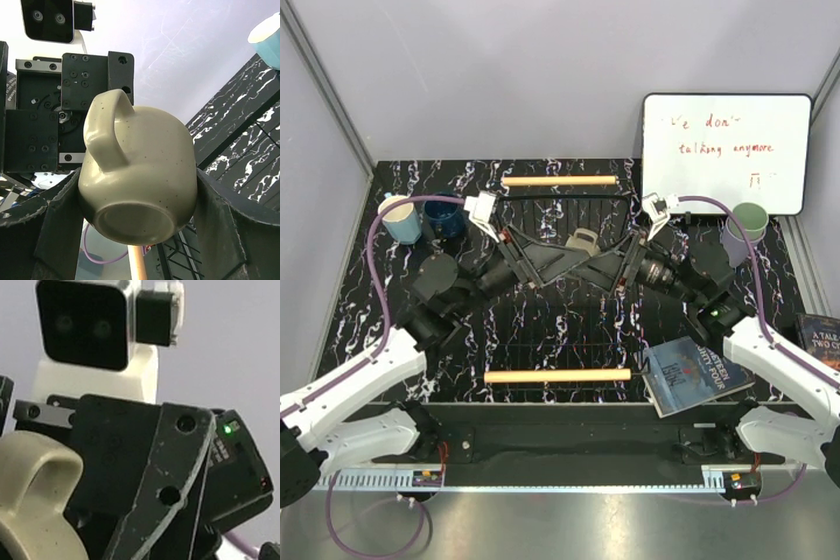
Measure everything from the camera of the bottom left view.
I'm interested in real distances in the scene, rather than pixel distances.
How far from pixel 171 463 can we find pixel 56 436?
65 mm

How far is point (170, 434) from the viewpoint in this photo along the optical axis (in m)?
0.198

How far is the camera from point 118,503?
20.7cm

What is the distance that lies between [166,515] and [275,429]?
59.5 centimetres

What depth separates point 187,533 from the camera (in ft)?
0.645

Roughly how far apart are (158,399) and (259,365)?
151 mm

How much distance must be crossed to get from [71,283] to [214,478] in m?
0.128

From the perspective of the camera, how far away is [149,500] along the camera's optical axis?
0.588 feet

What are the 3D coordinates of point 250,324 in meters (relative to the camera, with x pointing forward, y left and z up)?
(0.715, -0.153, 0.129)

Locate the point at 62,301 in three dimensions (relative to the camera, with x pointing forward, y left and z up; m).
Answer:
(0.227, 0.033, 0.050)

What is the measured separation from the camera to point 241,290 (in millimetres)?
708

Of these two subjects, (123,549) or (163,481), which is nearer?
(123,549)

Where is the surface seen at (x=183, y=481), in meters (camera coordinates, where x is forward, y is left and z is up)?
(0.185, -0.016, -0.023)

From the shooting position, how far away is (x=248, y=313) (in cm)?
71.3

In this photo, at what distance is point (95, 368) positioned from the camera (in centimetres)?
24.4

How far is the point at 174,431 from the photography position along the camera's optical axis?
199mm

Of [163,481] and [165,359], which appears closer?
[163,481]

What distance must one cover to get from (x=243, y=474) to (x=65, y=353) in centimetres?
11.7

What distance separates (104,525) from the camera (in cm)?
21.4

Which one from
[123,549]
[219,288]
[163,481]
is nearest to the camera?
[123,549]

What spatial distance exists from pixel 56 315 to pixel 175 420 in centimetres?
7.5

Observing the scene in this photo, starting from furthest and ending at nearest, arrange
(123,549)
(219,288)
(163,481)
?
(219,288)
(163,481)
(123,549)

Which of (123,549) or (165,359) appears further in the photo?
(165,359)
